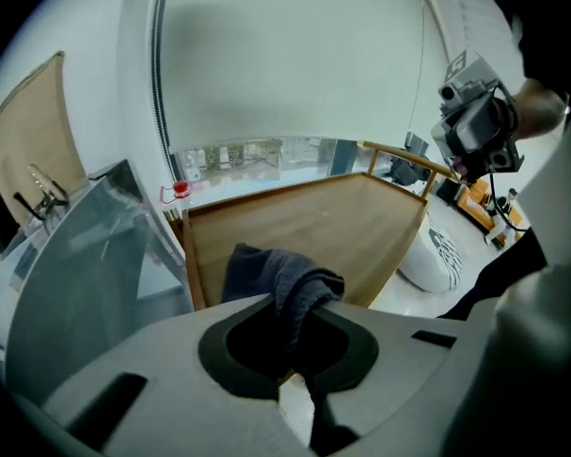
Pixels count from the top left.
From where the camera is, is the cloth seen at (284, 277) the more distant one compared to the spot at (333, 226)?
No

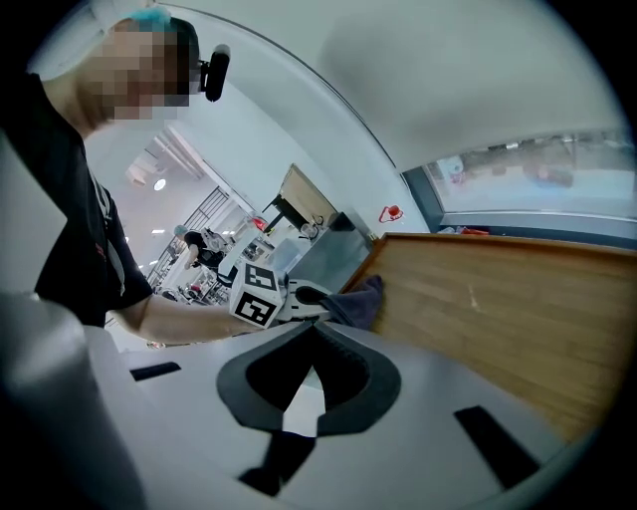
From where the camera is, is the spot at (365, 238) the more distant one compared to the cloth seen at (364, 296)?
Yes

